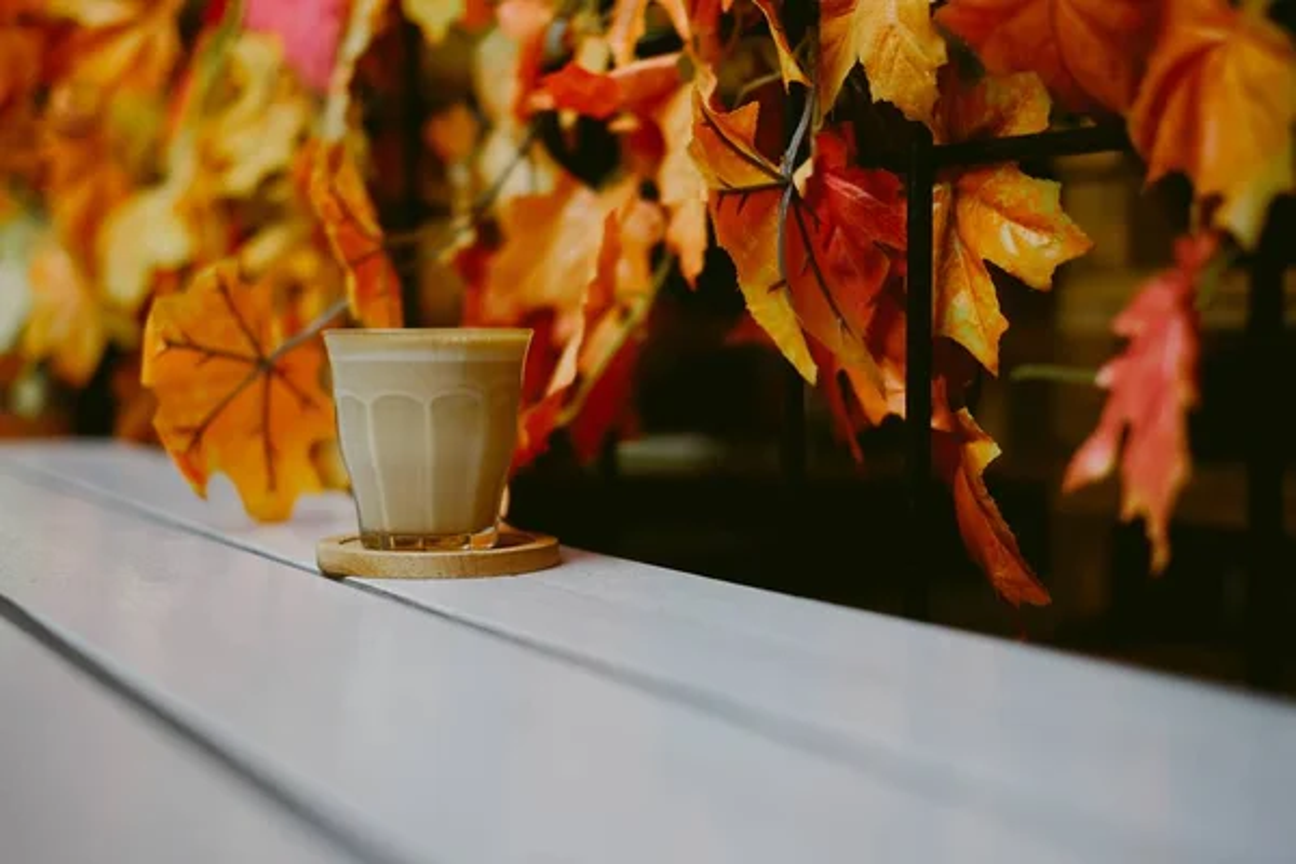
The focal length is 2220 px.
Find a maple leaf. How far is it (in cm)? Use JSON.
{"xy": [1150, 398], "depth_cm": 81.4}
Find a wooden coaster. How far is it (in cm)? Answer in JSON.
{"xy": [439, 562], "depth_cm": 97.5}
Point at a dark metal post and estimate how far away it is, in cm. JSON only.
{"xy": [919, 379], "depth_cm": 95.5}
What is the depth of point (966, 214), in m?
0.933
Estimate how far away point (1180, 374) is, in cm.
80.7
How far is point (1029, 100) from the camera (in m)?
0.907
